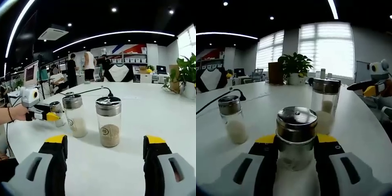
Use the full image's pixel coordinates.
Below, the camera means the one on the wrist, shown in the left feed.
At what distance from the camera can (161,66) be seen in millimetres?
2296

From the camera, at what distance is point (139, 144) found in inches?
7.18

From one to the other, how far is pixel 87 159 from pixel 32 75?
0.851m

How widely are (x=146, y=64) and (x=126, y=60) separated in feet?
3.579

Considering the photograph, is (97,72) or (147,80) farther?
(97,72)

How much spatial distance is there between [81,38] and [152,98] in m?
4.312

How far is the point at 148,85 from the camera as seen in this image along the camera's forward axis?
828 mm

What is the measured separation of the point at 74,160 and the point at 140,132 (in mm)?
202

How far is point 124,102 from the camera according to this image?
457 millimetres

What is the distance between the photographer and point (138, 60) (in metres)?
3.992

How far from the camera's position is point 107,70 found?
1.312 metres

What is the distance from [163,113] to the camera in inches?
11.40

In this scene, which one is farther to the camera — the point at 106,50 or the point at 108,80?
the point at 106,50

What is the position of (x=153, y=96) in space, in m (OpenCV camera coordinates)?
(0.377, -0.013, 0.503)

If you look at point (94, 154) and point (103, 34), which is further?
point (103, 34)

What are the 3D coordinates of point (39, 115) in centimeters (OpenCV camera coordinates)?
(-19.9, 5.8, 24.1)

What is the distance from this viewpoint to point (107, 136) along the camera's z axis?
0.588 feet
